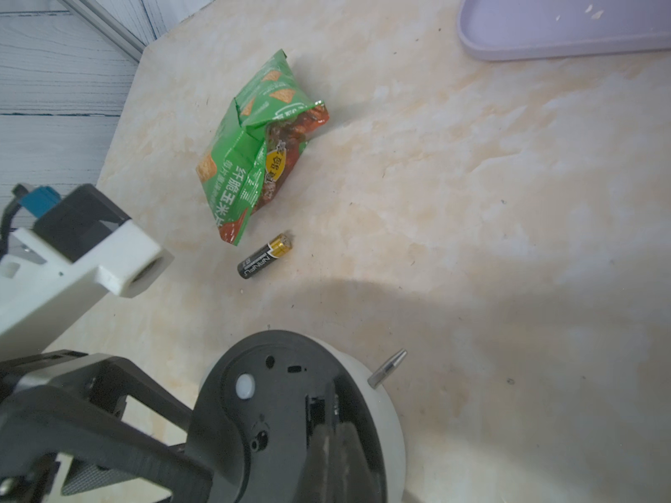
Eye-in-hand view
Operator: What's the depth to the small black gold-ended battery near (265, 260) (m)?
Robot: 0.221 metres.
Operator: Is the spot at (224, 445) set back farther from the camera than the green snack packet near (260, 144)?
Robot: Nope.
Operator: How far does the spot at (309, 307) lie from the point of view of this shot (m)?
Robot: 0.198 metres.
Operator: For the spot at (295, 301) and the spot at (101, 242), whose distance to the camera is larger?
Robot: The spot at (295, 301).
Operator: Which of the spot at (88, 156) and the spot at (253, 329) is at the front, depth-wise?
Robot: The spot at (253, 329).
